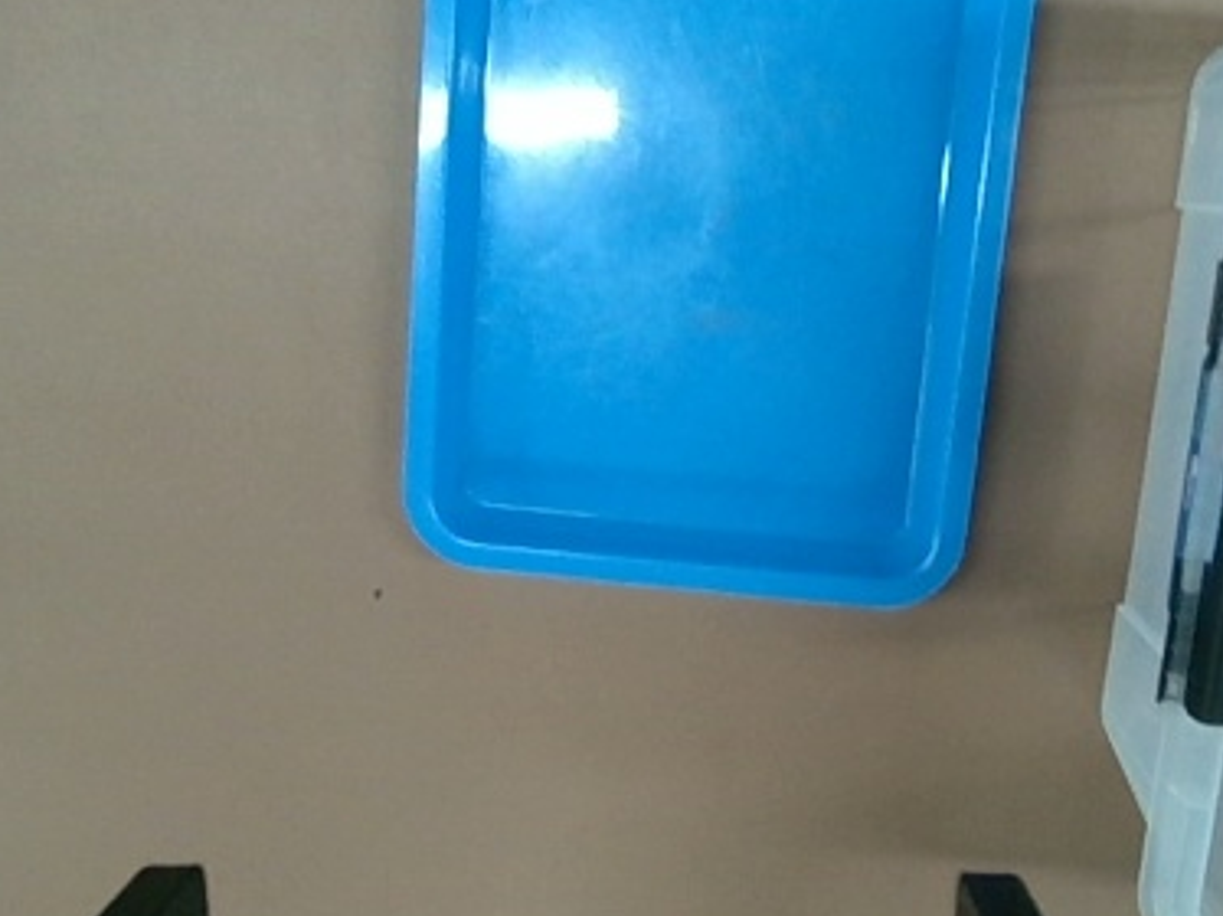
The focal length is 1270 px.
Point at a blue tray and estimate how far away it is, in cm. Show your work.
Pixel: (721, 109)
Endpoints: (421, 197), (1001, 234)
Span in pixels = √((1001 − 421)² + (234 − 197)²) = 581 px
Actual span ≈ 26.3 cm
Depth = focal length × actual span / span in pixels = 1270 × 26.3 / 581 = 57.5 cm
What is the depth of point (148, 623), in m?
0.650
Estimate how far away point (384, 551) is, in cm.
63.6
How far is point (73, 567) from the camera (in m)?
0.647
